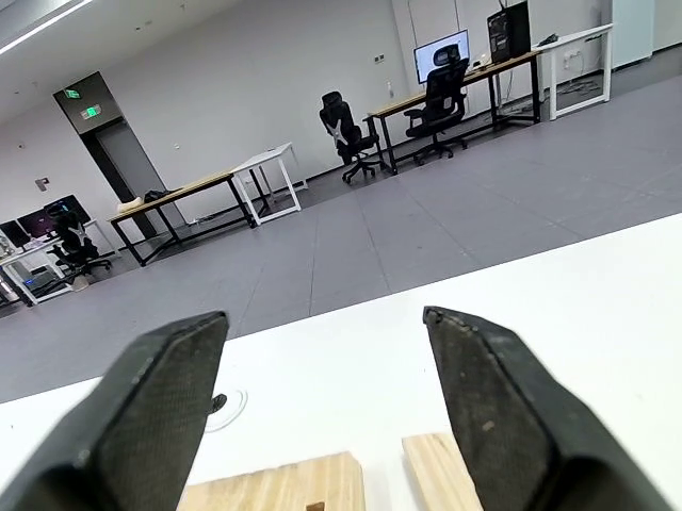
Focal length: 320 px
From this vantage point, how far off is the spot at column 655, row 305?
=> That's 10.5 in.
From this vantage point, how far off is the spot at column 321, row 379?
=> That's 13.1 in.
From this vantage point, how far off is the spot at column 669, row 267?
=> That's 11.5 in.
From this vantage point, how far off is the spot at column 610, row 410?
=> That's 8.5 in.
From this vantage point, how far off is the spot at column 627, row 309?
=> That's 10.8 in.
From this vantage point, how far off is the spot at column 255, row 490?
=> That's 8.8 in.
